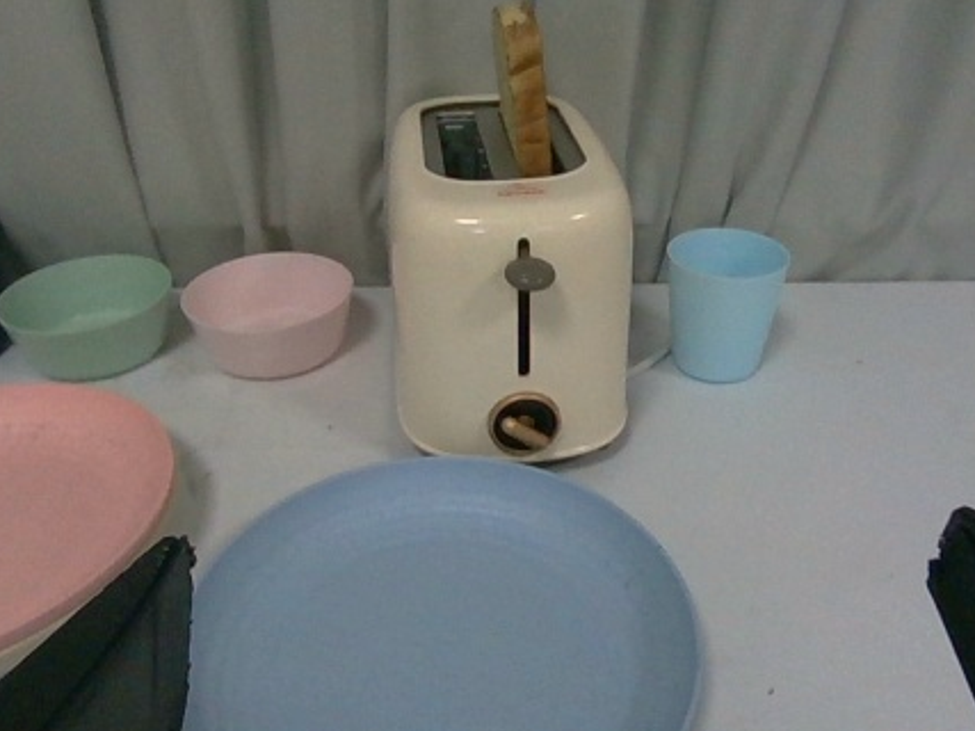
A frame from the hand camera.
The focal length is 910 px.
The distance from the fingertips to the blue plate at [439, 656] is 32.9cm.
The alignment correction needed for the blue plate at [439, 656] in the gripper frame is 1.5cm left and 25.7cm down.
